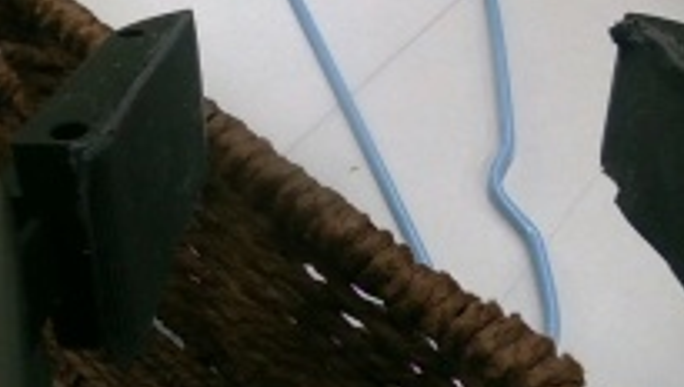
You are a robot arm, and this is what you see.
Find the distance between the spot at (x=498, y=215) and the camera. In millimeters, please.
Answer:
approx. 255 mm
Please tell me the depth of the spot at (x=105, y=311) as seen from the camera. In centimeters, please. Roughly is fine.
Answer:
approx. 8 cm
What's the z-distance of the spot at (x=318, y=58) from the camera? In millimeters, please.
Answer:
approx. 289 mm
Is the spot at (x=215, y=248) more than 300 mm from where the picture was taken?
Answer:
no
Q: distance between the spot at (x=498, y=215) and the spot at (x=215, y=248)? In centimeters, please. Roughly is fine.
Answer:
approx. 13 cm
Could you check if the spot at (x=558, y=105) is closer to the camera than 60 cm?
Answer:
yes
